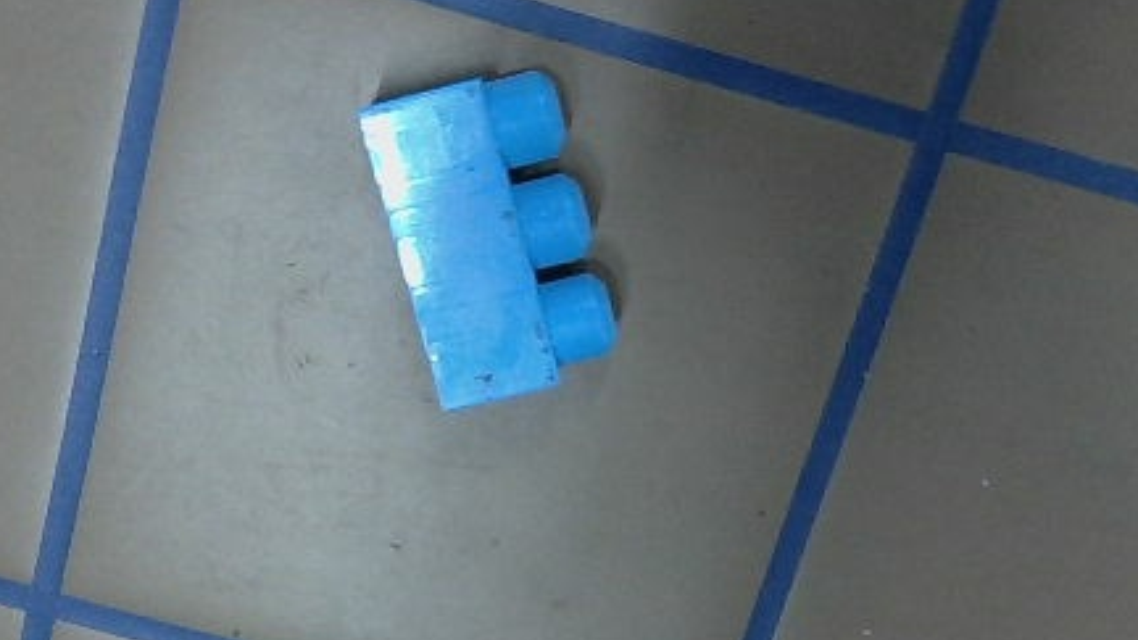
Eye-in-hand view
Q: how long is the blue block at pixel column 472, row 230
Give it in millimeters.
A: Approximately 91 millimetres
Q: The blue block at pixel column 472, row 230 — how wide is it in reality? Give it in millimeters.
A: Approximately 56 millimetres
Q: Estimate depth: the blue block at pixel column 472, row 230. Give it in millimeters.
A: Approximately 352 millimetres
